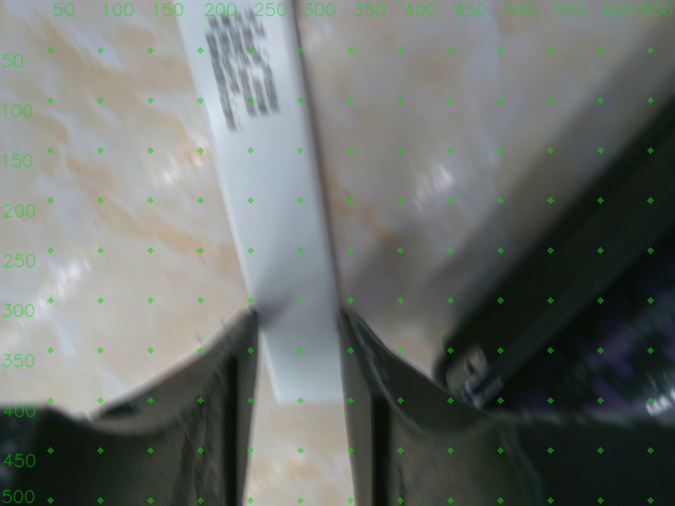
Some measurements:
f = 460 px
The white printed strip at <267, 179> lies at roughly 12.9 centimetres from the camera.
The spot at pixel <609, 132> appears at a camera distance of 12.3 centimetres.
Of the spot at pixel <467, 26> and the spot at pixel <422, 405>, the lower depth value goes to the spot at pixel <422, 405>.
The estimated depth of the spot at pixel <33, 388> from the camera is 17.6 centimetres.
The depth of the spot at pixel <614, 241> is 10.6 centimetres.
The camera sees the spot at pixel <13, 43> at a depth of 11.6 centimetres.
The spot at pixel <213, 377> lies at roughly 8.7 centimetres from the camera.
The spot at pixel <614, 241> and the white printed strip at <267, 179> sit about 8.7 centimetres from each other.
